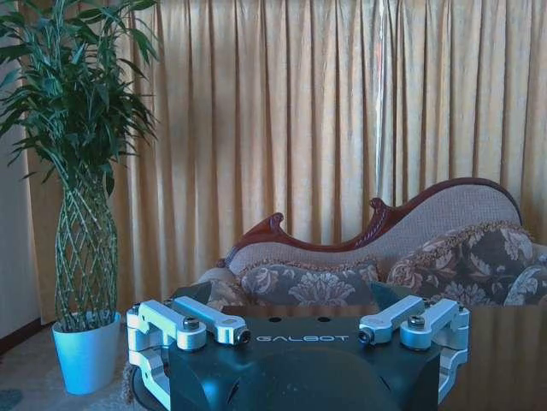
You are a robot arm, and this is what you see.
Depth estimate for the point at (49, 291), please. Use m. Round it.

2.46

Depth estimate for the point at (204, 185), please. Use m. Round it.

2.46

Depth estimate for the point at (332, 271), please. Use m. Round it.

1.69

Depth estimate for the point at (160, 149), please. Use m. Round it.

2.42

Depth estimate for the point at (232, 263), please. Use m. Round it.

1.86

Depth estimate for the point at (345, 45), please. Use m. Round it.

2.33

